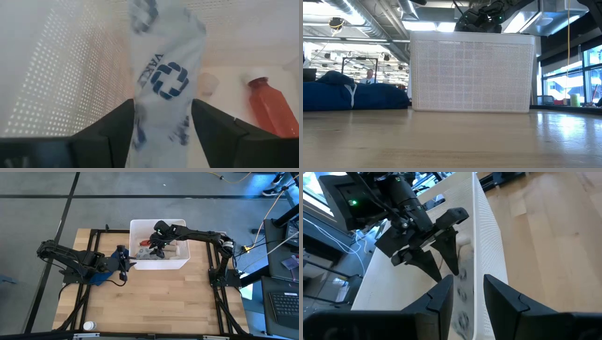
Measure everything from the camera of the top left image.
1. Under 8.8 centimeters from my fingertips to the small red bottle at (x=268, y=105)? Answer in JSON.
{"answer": false}
